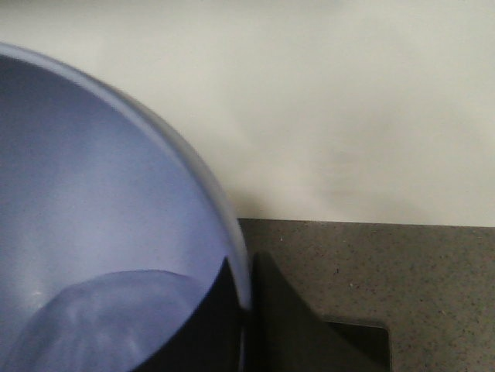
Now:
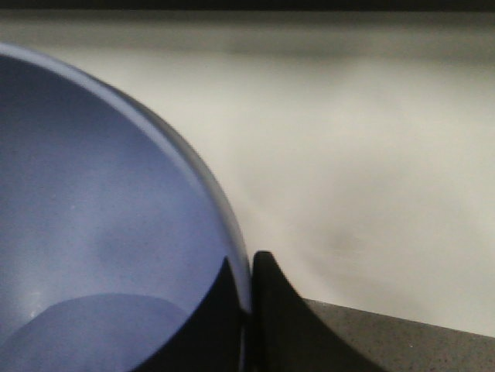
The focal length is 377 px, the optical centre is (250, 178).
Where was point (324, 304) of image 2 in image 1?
[321, 222]
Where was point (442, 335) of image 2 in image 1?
[442, 233]
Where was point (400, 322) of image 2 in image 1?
[398, 228]
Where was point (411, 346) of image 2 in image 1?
[410, 248]
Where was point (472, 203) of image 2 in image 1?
[455, 91]
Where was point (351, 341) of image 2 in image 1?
[351, 253]
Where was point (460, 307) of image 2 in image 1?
[458, 203]
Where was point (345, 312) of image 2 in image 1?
[343, 227]
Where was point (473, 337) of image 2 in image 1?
[474, 230]
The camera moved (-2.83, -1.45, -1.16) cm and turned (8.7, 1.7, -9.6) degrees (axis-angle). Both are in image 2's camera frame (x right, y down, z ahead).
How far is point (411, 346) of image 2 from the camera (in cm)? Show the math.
Same point in image 1: (410, 248)
Lens distortion: small
Corrected for the turn = (410, 248) rotated by (-8.7, -1.7, 9.6) degrees = (385, 334)
Disparity in x = 385 − 411 = -26 px
Pixels from centre = 385 − 250 = 135 px
Depth = (focal length × move right − pixels from centre × move ahead) ÷ disparity = (377 × (-2.83) − 135 × (-1.16)) ÷ (-26) = (-1066.91 − (-156.6)) ÷ (-26) = -910.31 ÷ (-26) = 35.0 cm
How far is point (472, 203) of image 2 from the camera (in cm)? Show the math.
Same point in image 1: (455, 91)
Lens distortion: small
Corrected for the turn = (455, 91) rotated by (-8.7, -1.7, 9.6) degrees = (444, 183)
Disparity in x = 444 − 472 = -28 px
Pixels from centre = 444 − 250 = 194 px
Depth = (focal length × move right − pixels from centre × move ahead) ÷ disparity = (377 × (-2.83) − 194 × (-1.16)) ÷ (-28) = (-1066.91 − (-225.04)) ÷ (-28) = -841.87 ÷ (-28) = 30.1 cm
